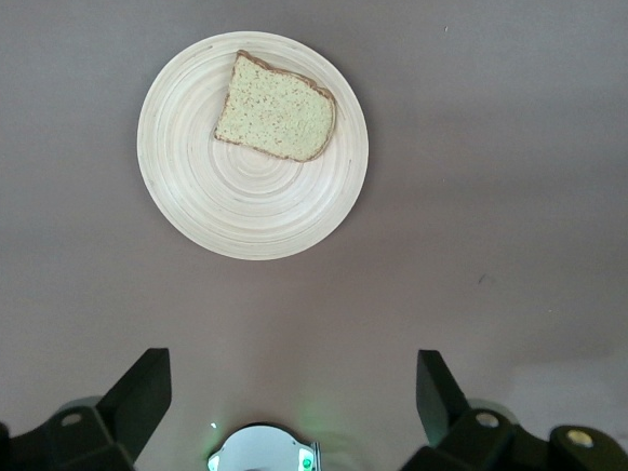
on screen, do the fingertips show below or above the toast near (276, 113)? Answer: In the image, the fingertips are below the toast near (276, 113).
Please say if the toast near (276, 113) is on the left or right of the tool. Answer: Left, as far as I can tell.
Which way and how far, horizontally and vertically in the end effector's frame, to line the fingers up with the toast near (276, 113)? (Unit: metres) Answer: Go 0.047 metres left and 0.160 metres up.
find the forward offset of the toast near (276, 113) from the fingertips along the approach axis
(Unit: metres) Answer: Roughly 0.389 metres.
